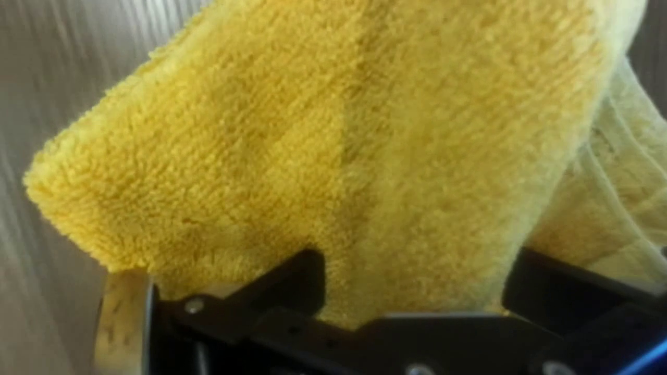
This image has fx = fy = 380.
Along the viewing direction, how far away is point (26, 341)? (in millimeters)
144mm

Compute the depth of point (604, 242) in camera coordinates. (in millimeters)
130mm

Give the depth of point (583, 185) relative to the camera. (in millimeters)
129mm

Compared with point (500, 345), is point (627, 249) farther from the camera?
yes

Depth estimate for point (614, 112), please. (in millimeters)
127mm

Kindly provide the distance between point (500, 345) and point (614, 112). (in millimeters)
95mm

